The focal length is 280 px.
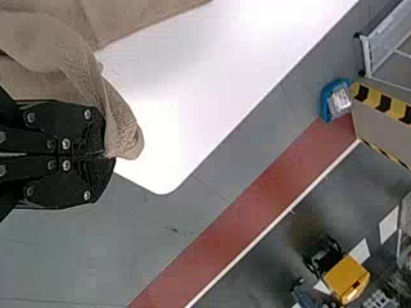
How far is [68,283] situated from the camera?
181.1 centimetres

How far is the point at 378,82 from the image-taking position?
6.926 feet

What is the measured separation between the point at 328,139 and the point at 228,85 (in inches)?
90.67

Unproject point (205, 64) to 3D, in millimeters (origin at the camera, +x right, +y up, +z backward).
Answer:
(1, 152, -475)

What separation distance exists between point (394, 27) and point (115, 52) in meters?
2.311

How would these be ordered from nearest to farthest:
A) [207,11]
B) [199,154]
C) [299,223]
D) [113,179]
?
[207,11], [199,154], [113,179], [299,223]

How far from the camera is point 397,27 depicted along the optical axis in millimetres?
1987

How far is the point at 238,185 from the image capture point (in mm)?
2198

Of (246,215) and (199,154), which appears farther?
(246,215)

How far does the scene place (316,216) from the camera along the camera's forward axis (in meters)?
3.495

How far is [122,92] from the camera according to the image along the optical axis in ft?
1.404

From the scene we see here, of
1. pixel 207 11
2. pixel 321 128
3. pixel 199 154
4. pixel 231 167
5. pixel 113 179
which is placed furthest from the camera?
pixel 321 128

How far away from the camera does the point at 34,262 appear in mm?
1567

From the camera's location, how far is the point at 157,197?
1789 millimetres

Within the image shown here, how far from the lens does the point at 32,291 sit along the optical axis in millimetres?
1692

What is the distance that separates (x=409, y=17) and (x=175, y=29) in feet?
7.657

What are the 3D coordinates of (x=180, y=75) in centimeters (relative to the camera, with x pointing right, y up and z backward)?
(-4.1, 13.1, -46.1)

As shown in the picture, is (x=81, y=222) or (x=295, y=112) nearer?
(x=81, y=222)

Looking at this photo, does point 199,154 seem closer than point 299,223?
Yes

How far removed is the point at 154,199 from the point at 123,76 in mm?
1449

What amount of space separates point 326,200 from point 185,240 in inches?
78.59

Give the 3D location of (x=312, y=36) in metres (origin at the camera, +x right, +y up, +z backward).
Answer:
(0.219, 0.240, -0.563)

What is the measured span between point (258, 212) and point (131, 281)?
4.111 ft
